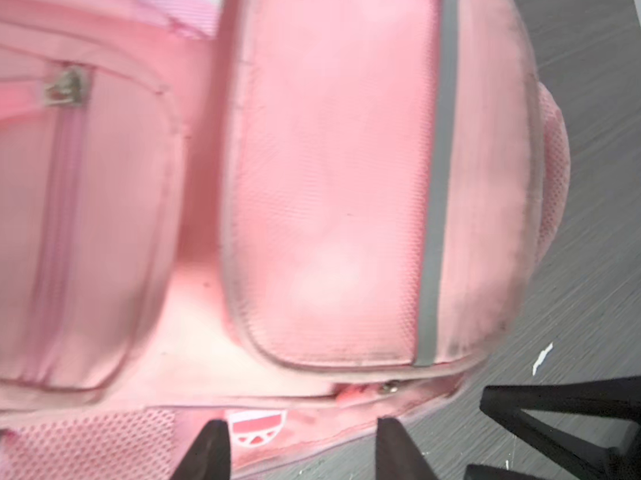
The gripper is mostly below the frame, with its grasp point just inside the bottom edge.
the move, not forward, that aims the claw at the bag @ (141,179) in centimeters?
4.8 cm left / 4.5 cm up
Determine if the end effector, advanced 10 cm along its pointing direction, would still be short of the bag. (Y/N)
N
